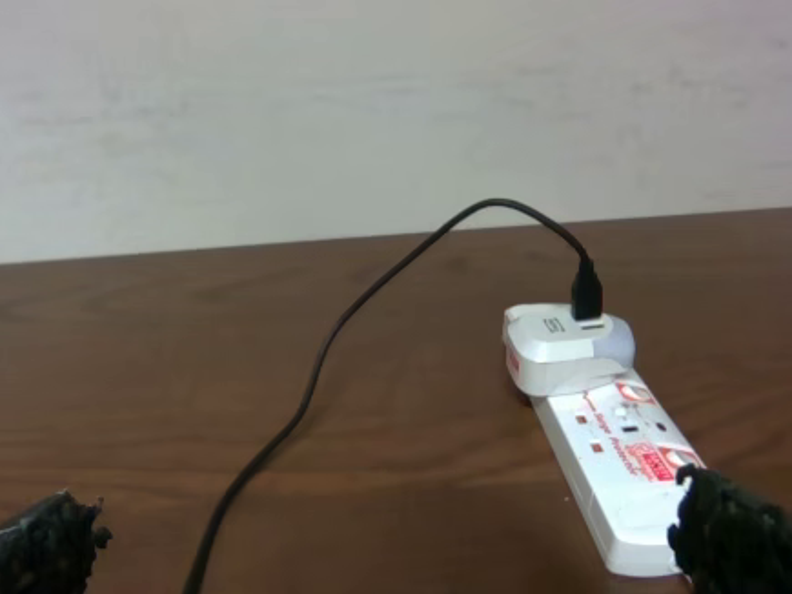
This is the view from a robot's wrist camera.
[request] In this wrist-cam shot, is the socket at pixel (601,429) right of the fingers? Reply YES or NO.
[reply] YES
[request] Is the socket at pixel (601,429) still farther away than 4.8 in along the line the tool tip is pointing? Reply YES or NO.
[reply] YES
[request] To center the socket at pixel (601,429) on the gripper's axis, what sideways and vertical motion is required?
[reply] right 4.8 in / down 4.2 in
